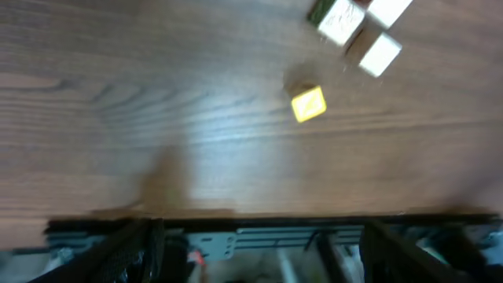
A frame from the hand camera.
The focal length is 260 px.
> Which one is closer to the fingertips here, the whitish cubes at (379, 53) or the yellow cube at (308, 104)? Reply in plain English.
Checking the whitish cubes at (379, 53) against the yellow cube at (308, 104), the one nearer my gripper is the yellow cube.
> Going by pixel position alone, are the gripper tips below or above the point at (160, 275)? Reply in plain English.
The gripper tips appear above the point at (160, 275) in the picture.
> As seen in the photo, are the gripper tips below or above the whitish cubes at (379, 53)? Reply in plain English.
In the photo, the gripper tips are below the whitish cubes at (379, 53).
